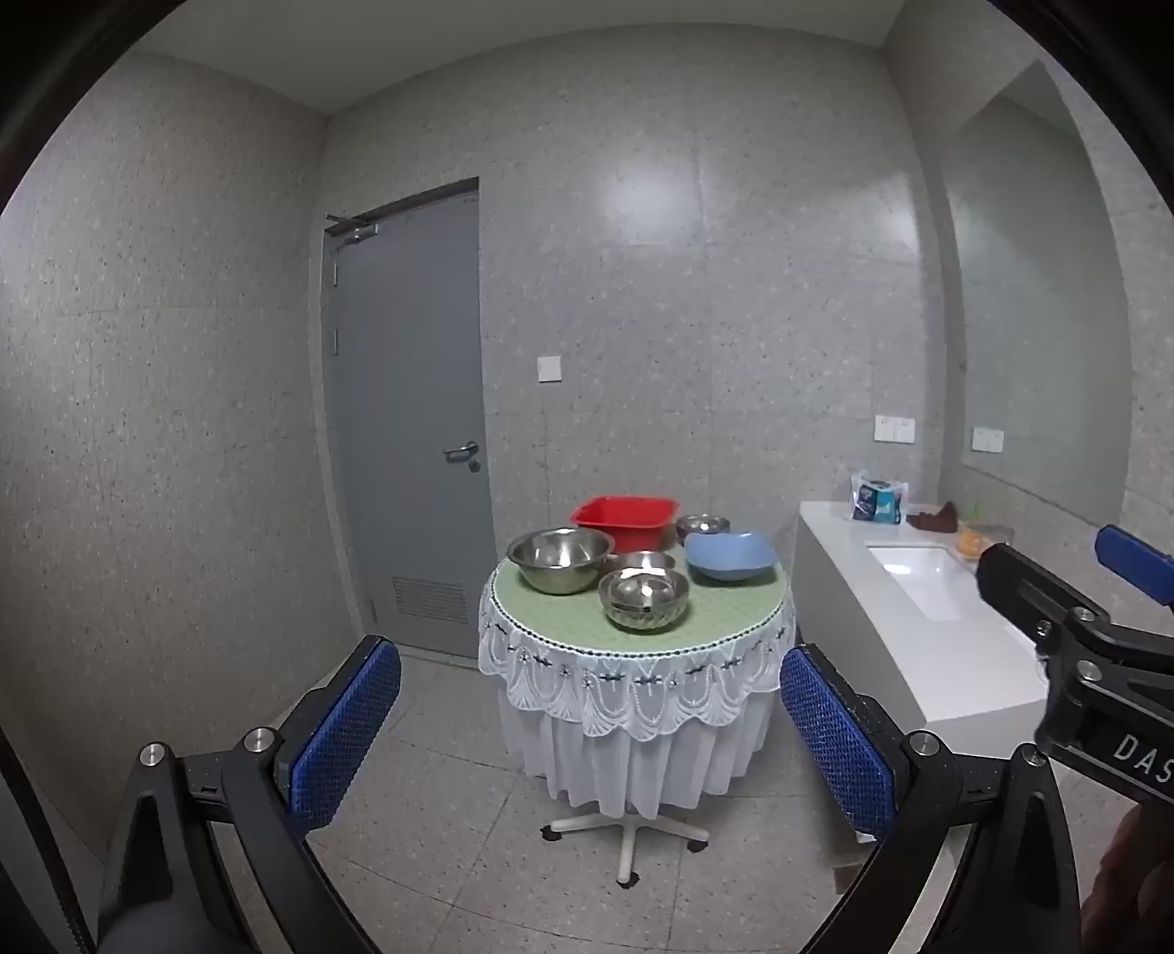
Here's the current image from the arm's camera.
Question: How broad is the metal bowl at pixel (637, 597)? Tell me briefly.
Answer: Somewhere near 117 mm.

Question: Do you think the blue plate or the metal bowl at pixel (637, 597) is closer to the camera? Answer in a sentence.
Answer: The metal bowl is nearer the lens.

